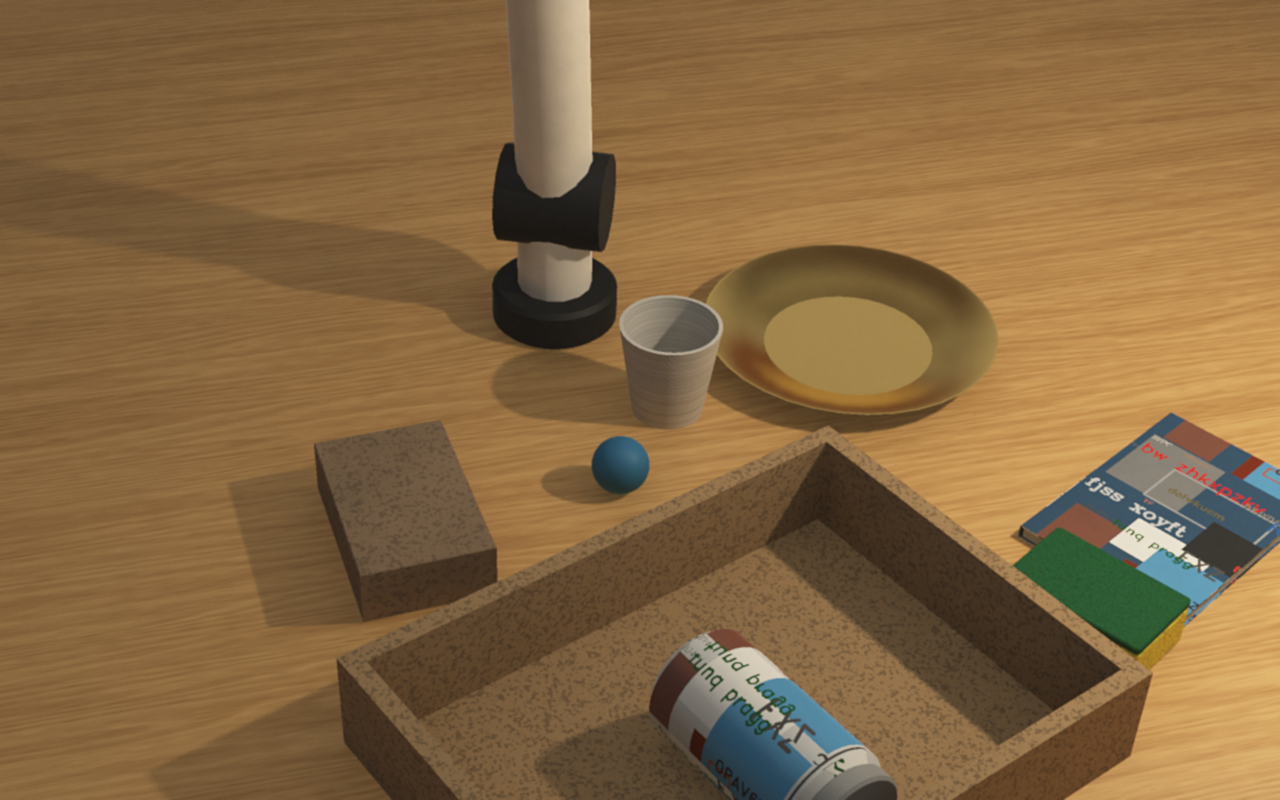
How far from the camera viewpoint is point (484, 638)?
122.1cm

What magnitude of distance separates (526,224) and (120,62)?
0.64 meters

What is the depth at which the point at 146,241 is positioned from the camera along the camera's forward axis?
5.447 ft

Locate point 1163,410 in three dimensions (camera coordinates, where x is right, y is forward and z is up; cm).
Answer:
(41.4, 151.2, -0.8)

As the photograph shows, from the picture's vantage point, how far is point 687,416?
4.819ft

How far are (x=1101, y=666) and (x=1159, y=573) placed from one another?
0.18 m

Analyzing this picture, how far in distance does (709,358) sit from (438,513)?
0.25 m

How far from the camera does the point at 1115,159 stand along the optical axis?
182.6 centimetres

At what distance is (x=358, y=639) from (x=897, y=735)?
362 mm

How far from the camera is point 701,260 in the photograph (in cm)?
166.4

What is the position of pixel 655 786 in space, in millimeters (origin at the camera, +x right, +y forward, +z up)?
(10, 1184, -239)

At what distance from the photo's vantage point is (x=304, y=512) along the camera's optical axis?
4.538 ft

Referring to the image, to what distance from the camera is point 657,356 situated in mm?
1419

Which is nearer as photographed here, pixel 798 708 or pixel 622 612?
pixel 798 708

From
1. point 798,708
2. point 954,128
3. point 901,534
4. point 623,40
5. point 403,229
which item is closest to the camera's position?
point 798,708

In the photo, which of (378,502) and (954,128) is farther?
(954,128)

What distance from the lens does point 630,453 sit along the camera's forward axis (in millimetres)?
1385
